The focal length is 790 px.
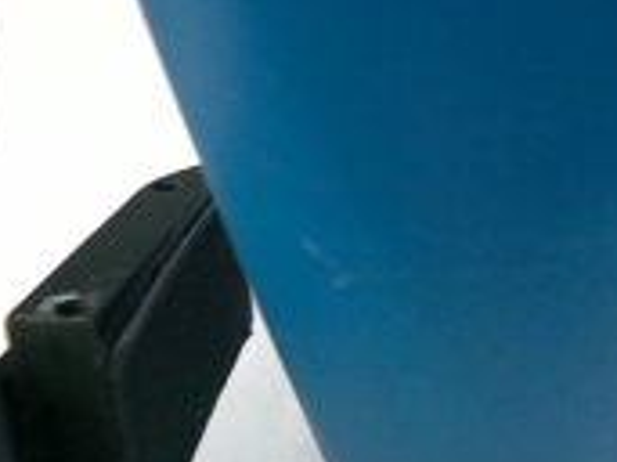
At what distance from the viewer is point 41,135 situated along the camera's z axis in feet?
0.846

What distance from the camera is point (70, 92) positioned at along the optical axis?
27.0 centimetres

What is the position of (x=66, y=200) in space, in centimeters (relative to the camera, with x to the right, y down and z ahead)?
(-6.6, -0.9, 23.6)

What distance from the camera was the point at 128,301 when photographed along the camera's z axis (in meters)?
0.075

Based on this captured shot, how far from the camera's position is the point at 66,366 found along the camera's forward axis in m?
0.072

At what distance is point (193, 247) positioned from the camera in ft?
0.279

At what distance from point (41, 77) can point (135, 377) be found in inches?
8.91

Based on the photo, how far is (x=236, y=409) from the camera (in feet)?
0.589

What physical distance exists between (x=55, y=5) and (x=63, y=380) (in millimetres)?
267

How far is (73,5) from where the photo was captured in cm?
30.7

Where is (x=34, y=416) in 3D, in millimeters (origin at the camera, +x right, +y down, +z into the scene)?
(-23, 16, 73)

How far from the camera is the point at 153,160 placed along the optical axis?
0.785ft

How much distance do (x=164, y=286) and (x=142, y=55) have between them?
0.211m

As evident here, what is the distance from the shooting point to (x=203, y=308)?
0.290ft

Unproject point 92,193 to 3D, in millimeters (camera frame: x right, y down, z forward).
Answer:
(-60, -11, 235)
